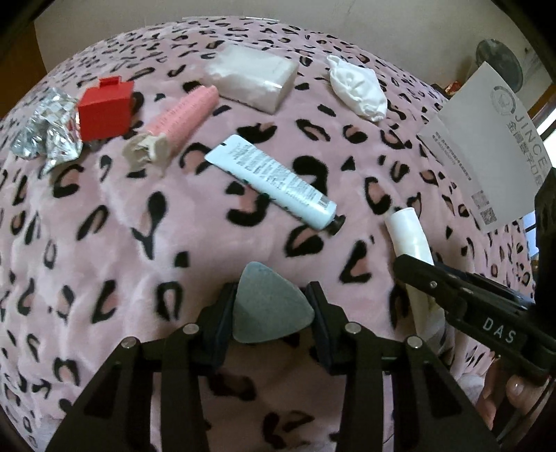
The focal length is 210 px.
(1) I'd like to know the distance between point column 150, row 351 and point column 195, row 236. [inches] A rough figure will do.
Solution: 3
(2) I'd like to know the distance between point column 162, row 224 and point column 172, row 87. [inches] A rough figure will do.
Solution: 6
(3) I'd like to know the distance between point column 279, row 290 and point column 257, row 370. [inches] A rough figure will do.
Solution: 2
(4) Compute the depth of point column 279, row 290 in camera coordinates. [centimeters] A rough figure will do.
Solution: 10
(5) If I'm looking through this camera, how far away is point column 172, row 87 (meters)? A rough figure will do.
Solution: 0.17
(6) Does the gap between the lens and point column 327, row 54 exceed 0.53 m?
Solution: no
